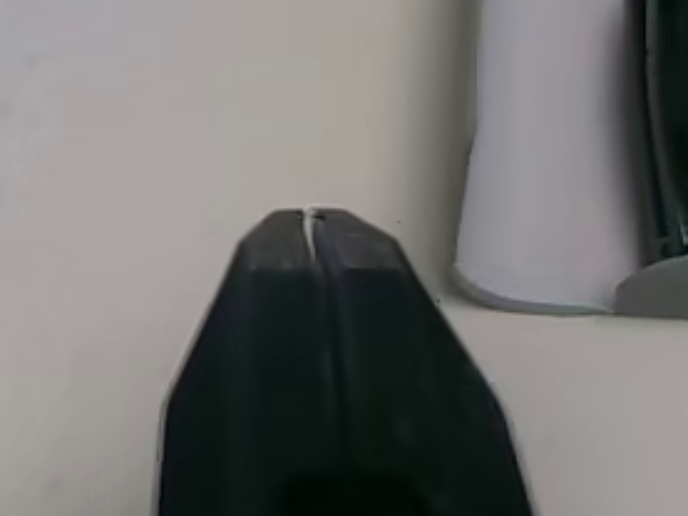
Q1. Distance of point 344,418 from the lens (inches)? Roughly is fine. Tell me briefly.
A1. Relative to the camera, point 344,418 sits at a depth of 3 inches.

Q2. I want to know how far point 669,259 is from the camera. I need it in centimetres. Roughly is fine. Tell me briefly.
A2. In this image, the depth of point 669,259 is roughly 16 centimetres.

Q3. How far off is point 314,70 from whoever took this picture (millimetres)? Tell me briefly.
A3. Point 314,70 is at a depth of 210 millimetres.

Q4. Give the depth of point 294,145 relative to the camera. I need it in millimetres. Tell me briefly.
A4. The estimated depth of point 294,145 from the camera is 202 millimetres.

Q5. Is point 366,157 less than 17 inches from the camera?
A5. Yes

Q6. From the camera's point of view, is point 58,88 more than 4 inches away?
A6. Yes

